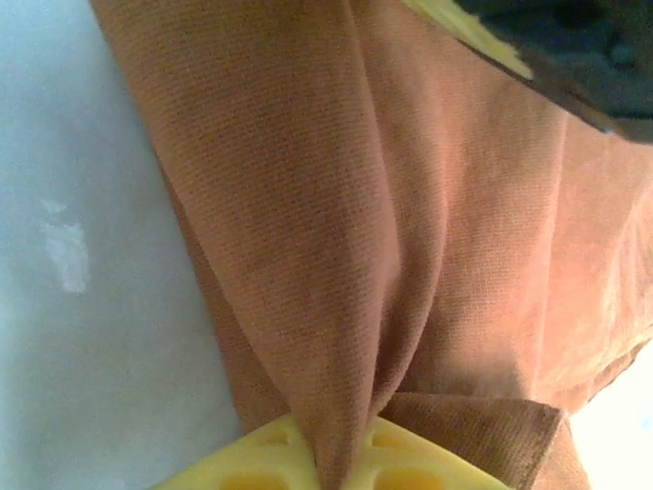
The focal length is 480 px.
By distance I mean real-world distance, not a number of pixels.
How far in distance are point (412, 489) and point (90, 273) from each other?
62 millimetres

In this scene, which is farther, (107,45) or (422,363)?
(422,363)

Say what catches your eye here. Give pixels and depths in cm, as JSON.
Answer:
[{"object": "cloth", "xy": [343, 240], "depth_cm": 7.5}]

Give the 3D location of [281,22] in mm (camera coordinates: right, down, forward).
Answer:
(-7, -33, 72)

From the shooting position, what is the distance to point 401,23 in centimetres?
9.0

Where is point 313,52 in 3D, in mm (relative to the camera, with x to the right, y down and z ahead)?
(-2, -30, 74)

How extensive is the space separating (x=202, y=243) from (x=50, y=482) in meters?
0.048

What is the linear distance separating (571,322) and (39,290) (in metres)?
0.154

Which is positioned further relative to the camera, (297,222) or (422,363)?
(422,363)

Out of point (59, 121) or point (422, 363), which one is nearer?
point (59, 121)

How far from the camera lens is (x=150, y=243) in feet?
0.284

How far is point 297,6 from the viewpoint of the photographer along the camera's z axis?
0.239ft

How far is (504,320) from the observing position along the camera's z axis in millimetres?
113

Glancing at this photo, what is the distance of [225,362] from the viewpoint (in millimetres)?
98

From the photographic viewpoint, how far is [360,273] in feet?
0.248

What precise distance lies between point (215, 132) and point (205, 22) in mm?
16

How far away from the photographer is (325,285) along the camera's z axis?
0.075 metres

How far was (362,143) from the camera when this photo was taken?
7.7 cm
